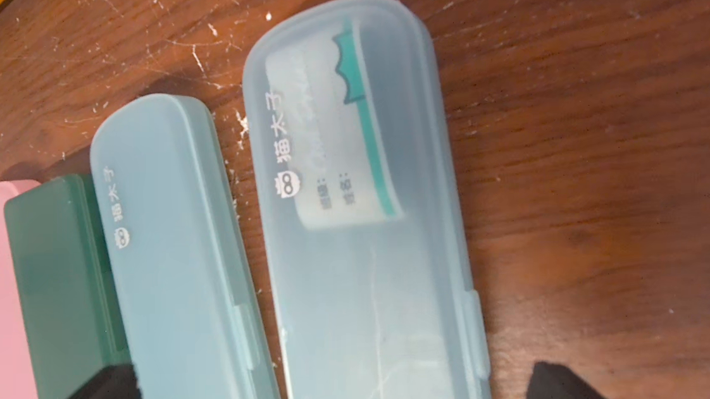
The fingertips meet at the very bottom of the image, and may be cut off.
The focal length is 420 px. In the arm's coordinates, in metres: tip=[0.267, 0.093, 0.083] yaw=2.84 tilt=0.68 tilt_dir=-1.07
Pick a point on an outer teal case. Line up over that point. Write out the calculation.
Outer teal case: at (373, 260)
Spot straight below the gripper: (399, 309)
Gap right in the picture ≈ -0.009 m
Gap up in the picture ≈ 0.014 m
Picture right, in the arm's axes = (cos(yaw), sin(yaw)) = (cos(2.84), sin(2.84)) = (-0.955, 0.297)
Picture up, in the arm's axes = (-sin(yaw), cos(yaw)) = (-0.297, -0.955)
Move = gap right * picture right + gap up * picture up = -0.009 * (-0.955, 0.297) + 0.014 * (-0.297, -0.955) = (0.004, -0.016) m
Goal = tip + move = (0.267, 0.093) + (0.004, -0.016) = (0.271, 0.077) m
Length of the move = sqrt(0.004^2 + (-0.016)^2) = 0.016 m
Lined up already (within 0.02 m)? 0.016 < 0.02, so yes
